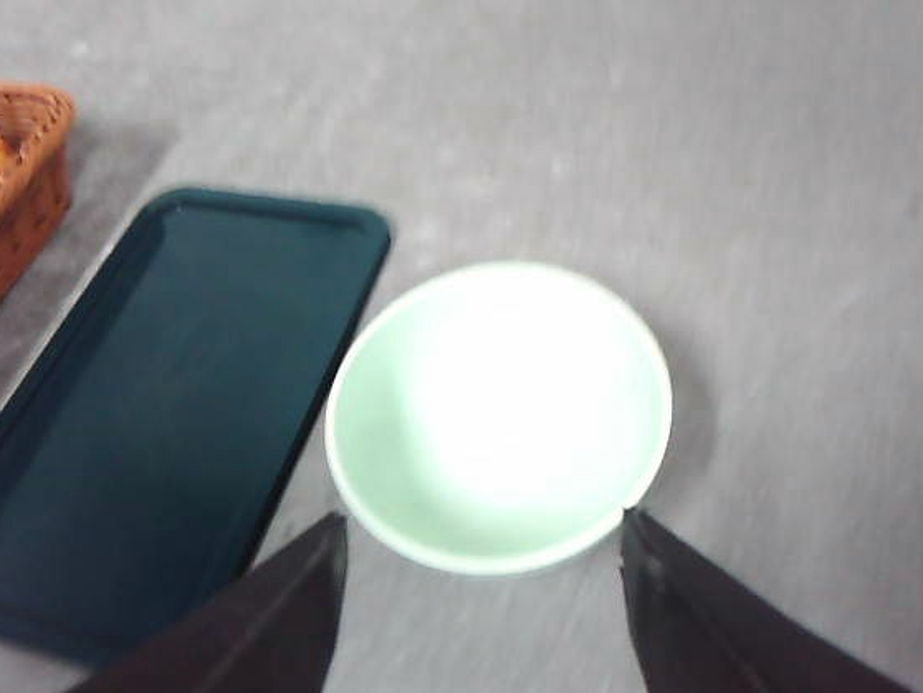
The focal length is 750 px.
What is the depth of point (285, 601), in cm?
9.4
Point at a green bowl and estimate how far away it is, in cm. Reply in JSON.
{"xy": [502, 406], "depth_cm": 35.5}
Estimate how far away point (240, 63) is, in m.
0.536
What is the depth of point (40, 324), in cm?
41.8
